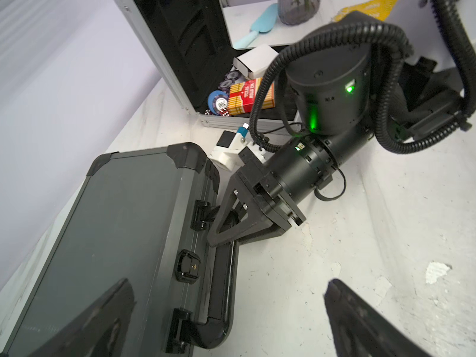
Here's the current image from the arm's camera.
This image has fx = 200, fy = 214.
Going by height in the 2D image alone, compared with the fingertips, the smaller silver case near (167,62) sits higher.
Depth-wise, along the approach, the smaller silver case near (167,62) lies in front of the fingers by 31cm.
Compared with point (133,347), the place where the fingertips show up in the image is higher.
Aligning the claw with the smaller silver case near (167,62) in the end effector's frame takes 11cm left and 10cm up.
